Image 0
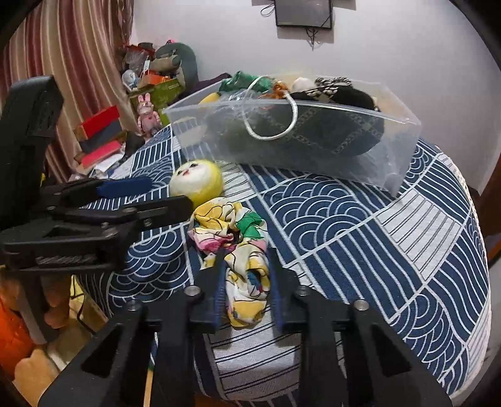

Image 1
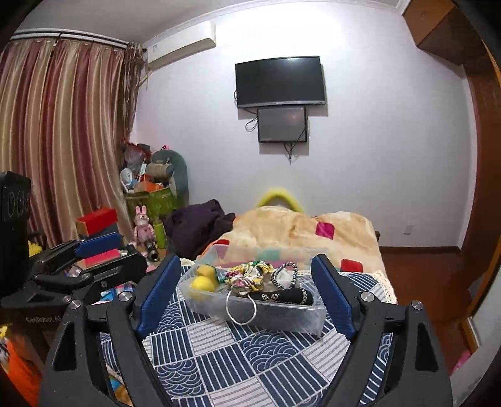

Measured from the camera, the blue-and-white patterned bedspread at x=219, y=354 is 236 mm away.
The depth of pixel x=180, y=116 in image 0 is 176 mm.
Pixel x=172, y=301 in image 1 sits 362 mm from the camera.
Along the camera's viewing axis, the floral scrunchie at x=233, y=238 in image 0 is 123 mm out.
